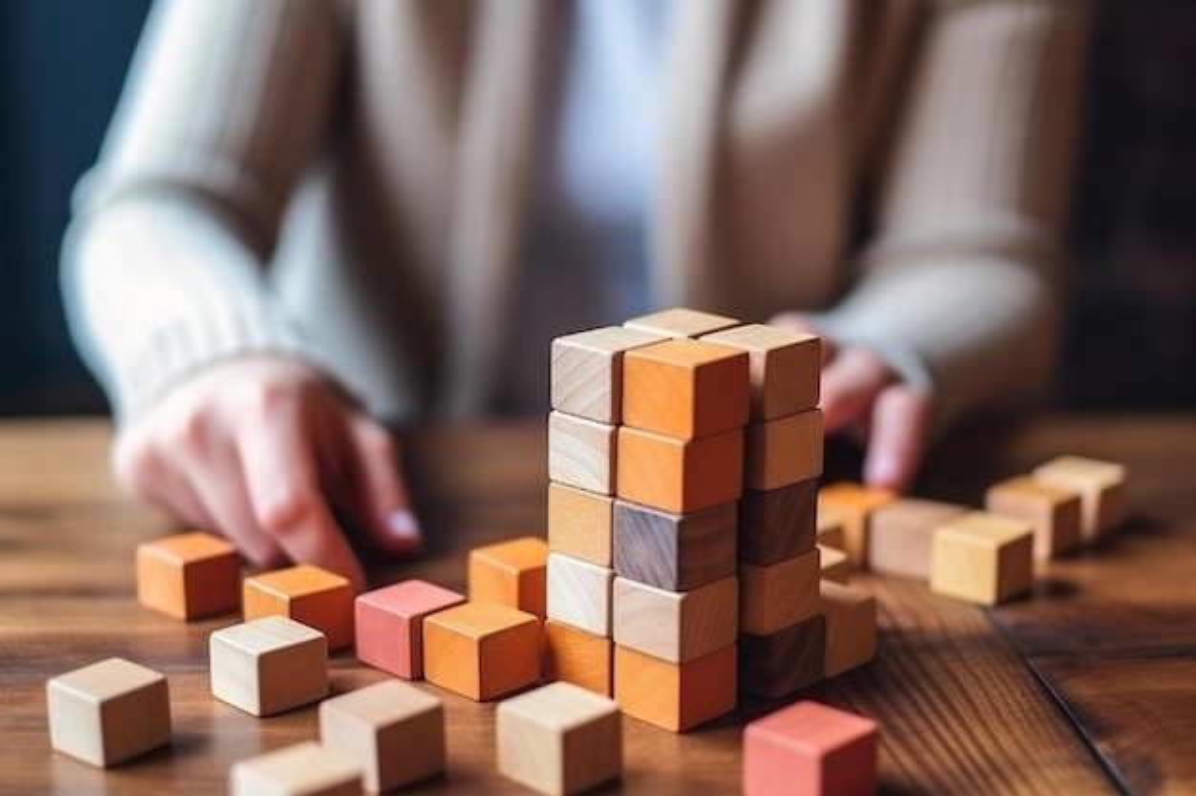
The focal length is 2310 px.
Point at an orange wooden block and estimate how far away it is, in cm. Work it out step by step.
Pixel: (679, 470)
Edge pixels: (618, 468), (742, 472)
Apparent size = √((742 − 618)² + (472 − 468)²) = 124 px
Physical size ≈ 3.4 cm
Depth = focal length × physical size ÷ apparent size = 2310 × 3.4 ÷ 124 = 63.3 cm
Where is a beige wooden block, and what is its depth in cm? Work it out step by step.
Pixel: (386, 733)
Edge pixels: (320, 714), (444, 749)
Apparent size = √((444 − 320)² + (749 − 714)²) = 129 px
Physical size ≈ 3.4 cm
Depth = focal length × physical size ÷ apparent size = 2310 × 3.4 ÷ 129 = 60.9 cm
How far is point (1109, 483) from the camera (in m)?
0.844
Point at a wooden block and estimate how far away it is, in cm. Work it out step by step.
Pixel: (677, 619)
Edge pixels: (614, 619), (738, 617)
Apparent size = √((738 − 614)² + (619 − 617)²) = 124 px
Physical size ≈ 3.5 cm
Depth = focal length × physical size ÷ apparent size = 2310 × 3.5 ÷ 124 = 65.2 cm
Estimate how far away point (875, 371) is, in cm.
91.8
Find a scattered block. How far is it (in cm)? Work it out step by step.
Pixel: (107, 712)
Edge pixels: (50, 716), (169, 707)
Apparent size = √((169 − 50)² + (716 − 707)²) = 119 px
Physical size ≈ 3.3 cm
Depth = focal length × physical size ÷ apparent size = 2310 × 3.3 ÷ 119 = 64.1 cm
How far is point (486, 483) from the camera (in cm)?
90.5
